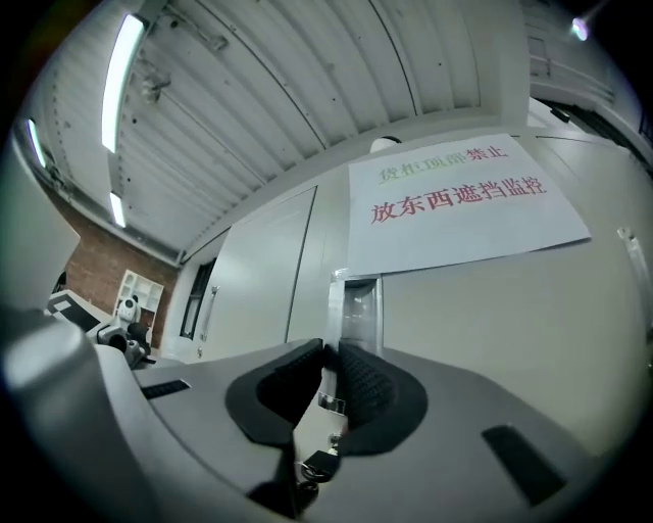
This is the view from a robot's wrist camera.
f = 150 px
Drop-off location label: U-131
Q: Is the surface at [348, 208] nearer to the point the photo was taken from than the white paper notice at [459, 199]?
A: no
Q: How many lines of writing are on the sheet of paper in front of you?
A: There are two lines of writing on the paper.
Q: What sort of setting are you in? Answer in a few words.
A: An indoor room with pale cabinets
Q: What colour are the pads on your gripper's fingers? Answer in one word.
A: Black
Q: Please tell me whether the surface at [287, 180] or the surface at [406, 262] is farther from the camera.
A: the surface at [287, 180]
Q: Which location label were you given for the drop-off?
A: The drop-off location label is U-131.
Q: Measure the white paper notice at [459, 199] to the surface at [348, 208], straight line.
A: 107 mm
